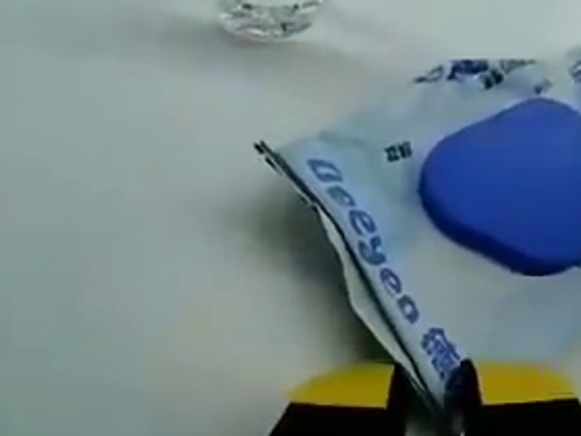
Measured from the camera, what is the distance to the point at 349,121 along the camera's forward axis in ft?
0.517

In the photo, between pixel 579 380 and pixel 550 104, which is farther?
pixel 550 104

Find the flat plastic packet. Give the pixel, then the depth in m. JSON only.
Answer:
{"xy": [511, 204], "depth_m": 0.147}

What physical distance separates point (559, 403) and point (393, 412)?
3.7 cm

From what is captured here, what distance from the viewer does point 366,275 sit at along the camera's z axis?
11.9 cm

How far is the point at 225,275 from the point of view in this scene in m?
0.136

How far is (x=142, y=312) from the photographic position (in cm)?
12.6

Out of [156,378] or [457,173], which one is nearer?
[156,378]

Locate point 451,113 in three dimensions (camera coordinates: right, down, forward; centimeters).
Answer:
(6.6, -4.4, 17.1)

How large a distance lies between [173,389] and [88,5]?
179 millimetres

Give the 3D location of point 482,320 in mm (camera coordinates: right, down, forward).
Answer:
(61, 35, 130)

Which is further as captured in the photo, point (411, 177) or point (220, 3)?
point (220, 3)

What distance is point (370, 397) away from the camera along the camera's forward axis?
0.094 metres

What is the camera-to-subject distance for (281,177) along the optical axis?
0.509ft

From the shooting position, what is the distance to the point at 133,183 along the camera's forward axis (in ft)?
0.479

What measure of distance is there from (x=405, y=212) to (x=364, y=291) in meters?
0.039

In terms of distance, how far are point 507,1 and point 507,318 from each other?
0.763 ft

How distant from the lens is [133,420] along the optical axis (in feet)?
0.363
